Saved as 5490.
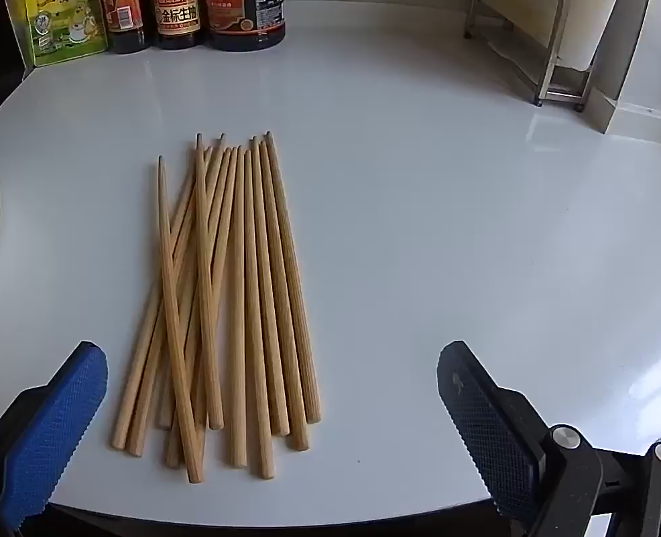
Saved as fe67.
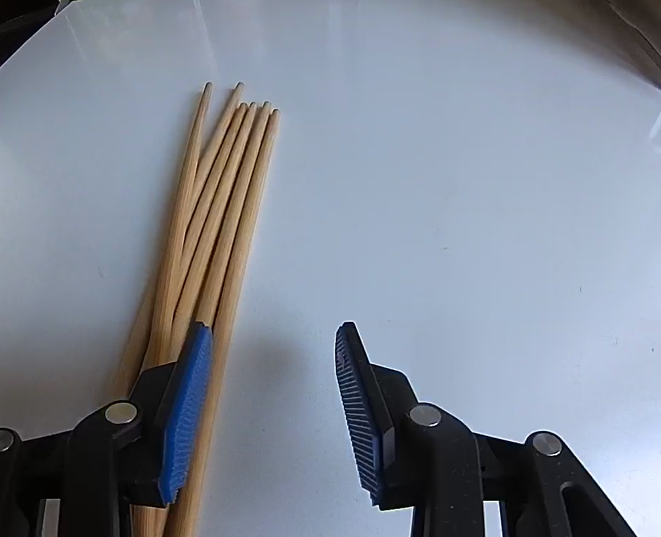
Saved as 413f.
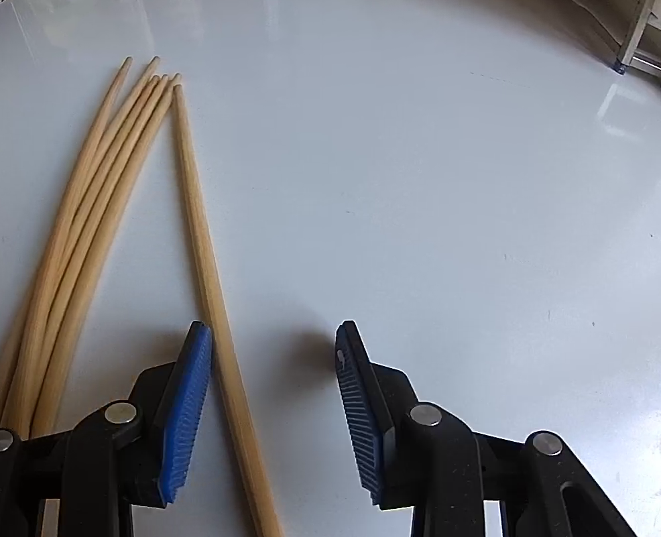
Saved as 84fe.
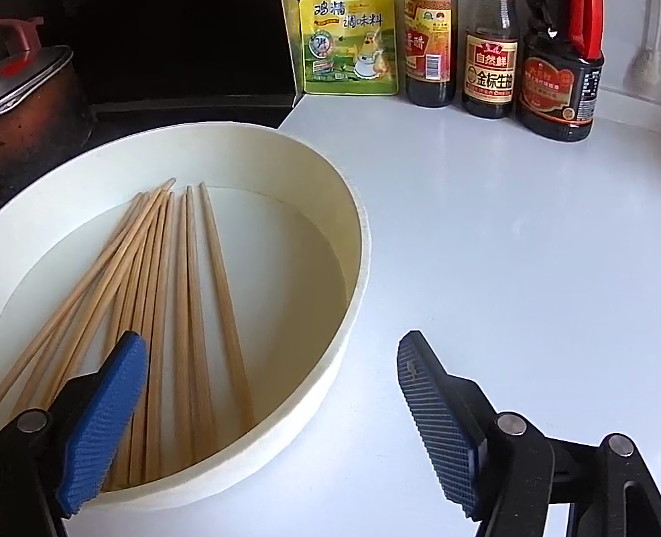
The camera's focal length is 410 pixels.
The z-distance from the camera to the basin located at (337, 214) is 25.2 cm.
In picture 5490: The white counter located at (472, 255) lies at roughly 26.5 cm from the camera.
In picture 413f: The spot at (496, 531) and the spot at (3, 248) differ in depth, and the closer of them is the spot at (496, 531).
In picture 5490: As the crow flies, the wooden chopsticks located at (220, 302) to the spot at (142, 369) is 5.9 cm.
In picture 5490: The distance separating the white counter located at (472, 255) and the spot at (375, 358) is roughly 10.4 cm.
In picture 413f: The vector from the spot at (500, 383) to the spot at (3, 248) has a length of 20.7 cm.
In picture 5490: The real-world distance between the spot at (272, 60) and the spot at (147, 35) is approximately 19.1 cm.
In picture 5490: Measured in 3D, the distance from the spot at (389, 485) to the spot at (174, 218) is 21.3 cm.
